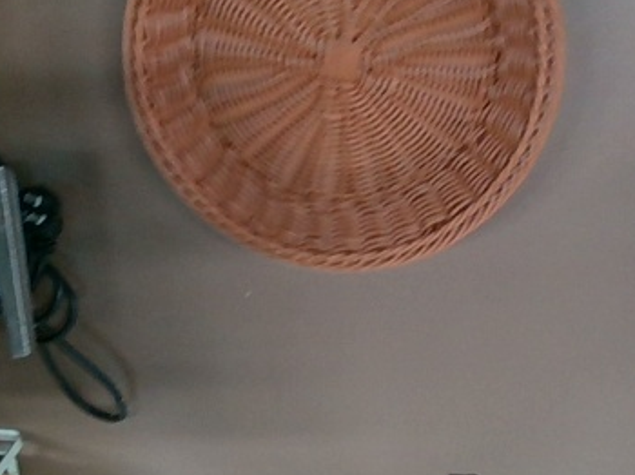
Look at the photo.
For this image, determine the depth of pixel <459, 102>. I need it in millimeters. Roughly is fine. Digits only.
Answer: 507
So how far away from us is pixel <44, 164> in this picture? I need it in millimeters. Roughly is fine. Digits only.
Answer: 575
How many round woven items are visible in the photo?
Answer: There is one round woven item.
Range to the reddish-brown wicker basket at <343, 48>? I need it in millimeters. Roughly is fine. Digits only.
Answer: 501
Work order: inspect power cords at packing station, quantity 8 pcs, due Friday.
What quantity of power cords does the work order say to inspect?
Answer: The work order says to inspect 8 pcs.
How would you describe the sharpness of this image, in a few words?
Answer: Slightly soft and grainy
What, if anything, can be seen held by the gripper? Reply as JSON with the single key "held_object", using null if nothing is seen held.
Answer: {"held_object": null}
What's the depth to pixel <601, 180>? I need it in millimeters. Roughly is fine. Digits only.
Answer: 531
